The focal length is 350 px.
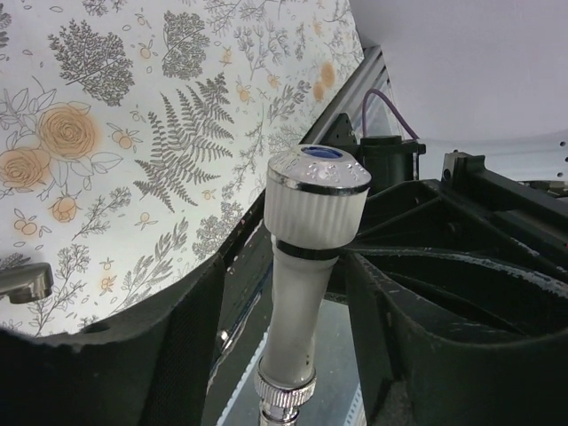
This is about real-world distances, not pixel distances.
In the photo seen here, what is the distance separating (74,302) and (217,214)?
159 millimetres

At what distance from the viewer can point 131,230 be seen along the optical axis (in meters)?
0.303

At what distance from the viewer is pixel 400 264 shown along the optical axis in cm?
14.1

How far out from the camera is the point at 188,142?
0.343 meters

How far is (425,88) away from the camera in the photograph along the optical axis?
2.285ft

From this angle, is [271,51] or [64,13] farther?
[271,51]

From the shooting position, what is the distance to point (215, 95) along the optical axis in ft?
1.196

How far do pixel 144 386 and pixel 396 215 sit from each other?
146mm

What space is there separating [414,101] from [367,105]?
0.469 feet

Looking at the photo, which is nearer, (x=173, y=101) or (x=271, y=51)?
(x=173, y=101)

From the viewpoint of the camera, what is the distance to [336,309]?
57.3 cm

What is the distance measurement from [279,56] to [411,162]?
21.5cm

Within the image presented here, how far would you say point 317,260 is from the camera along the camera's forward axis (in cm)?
13.4

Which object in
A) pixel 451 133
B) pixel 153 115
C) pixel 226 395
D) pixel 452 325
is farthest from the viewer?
pixel 451 133

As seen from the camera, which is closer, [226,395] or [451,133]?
[226,395]

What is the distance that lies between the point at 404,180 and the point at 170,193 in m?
0.277

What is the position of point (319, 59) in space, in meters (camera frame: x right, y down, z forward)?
(0.045, -0.229, 0.515)

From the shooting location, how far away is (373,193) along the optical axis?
1.495ft

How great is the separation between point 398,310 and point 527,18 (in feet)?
2.166

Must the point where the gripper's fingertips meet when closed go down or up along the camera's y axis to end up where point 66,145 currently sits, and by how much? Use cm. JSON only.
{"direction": "up", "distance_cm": 7.0}

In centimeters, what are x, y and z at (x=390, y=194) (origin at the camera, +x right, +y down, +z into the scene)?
(5.3, -1.0, 18.2)

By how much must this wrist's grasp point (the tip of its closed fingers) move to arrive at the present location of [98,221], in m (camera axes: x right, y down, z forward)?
(-0.153, -0.014, 0.130)

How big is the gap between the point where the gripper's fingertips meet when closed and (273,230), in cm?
2.0

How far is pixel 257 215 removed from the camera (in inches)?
17.09

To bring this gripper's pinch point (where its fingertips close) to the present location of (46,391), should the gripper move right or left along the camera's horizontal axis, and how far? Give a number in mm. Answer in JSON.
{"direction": "left", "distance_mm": 29}

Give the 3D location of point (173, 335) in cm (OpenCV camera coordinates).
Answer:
(-2.7, 2.9, 8.2)

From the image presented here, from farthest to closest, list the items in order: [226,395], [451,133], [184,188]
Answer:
[451,133] → [226,395] → [184,188]
